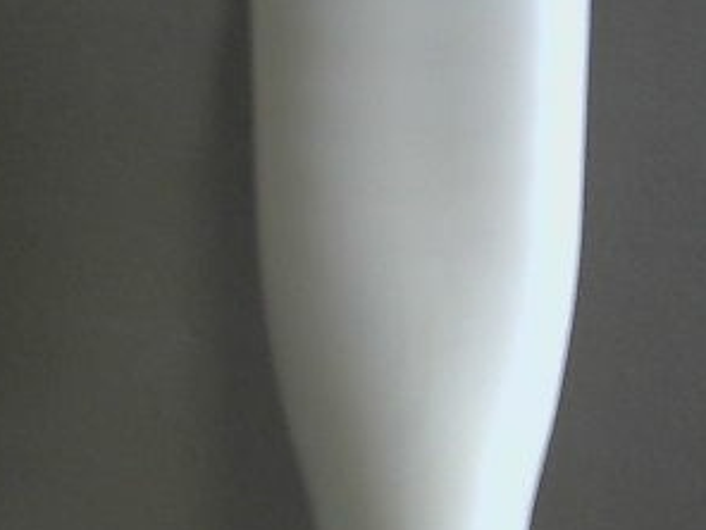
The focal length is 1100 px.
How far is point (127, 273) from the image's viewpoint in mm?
239

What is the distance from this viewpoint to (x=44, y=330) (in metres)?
0.242

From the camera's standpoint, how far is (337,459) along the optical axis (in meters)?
0.131

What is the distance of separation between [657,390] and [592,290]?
0.024 m

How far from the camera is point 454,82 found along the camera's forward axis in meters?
0.131

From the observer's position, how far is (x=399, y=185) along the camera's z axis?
0.425 feet

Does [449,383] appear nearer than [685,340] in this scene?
Yes

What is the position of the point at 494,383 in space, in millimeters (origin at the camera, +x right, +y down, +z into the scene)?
(17, 14, 130)

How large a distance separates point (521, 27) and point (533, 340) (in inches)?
1.49

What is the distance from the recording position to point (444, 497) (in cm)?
12.8

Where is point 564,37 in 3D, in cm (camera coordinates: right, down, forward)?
(2.7, -2.9, 14.2)

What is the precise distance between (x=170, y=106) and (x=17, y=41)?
38 millimetres

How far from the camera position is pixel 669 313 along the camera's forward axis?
0.224 metres

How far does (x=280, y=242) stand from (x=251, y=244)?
100mm

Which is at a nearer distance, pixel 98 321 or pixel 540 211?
pixel 540 211

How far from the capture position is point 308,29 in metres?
0.135

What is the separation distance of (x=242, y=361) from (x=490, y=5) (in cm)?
12.3

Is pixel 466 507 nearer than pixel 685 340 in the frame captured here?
Yes

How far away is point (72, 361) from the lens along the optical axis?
0.242 metres

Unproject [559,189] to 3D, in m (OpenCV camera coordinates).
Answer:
(0.026, -0.010, 0.142)

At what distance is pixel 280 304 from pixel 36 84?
0.129 m
